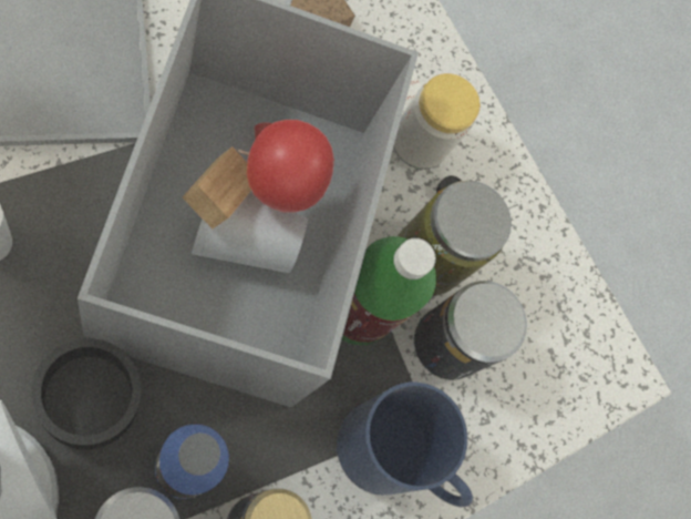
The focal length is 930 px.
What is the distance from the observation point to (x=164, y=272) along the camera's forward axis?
0.877 meters

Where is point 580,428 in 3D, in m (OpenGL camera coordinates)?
(0.235, -0.169, -0.935)

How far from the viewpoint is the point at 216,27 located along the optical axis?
84.9cm

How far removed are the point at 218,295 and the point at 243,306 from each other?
0.026 m

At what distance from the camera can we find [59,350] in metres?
0.790

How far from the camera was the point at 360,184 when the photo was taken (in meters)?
0.865

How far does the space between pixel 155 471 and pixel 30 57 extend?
0.422m

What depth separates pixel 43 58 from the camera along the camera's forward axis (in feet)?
2.980

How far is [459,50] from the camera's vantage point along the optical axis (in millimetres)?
1027

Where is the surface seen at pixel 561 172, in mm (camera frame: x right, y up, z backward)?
(468, 188, -2023)

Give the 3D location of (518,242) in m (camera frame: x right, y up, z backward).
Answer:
(0.181, 0.018, -0.977)

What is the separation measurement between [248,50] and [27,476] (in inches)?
17.11

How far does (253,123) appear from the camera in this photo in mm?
941

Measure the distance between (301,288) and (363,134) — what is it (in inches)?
7.09

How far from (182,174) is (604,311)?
1.499 ft

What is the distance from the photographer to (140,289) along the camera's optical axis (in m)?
0.867

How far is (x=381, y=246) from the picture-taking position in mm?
782
